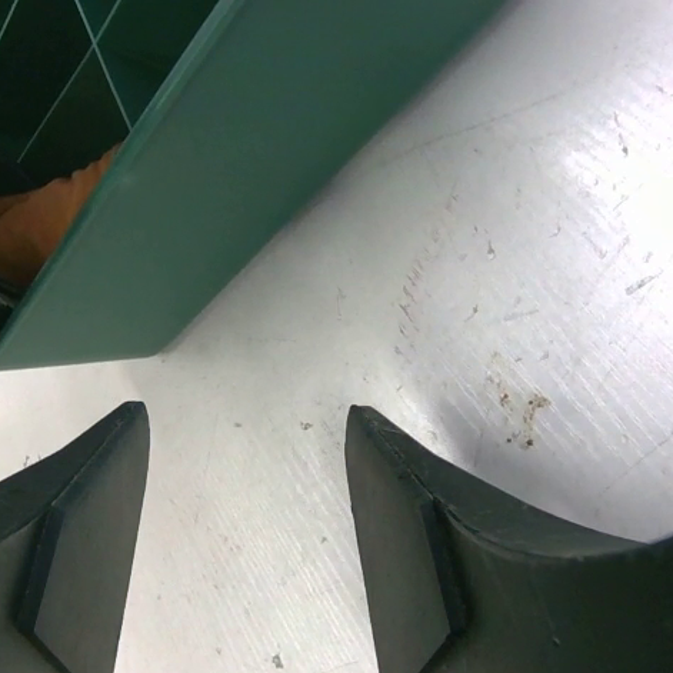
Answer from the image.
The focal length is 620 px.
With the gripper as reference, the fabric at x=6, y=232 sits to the left.
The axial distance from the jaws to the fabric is 7.6 centimetres.
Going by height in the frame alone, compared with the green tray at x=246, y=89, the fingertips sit lower.
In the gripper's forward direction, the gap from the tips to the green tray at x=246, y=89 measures 6.2 centimetres.
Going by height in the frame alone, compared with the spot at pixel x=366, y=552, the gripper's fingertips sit higher.
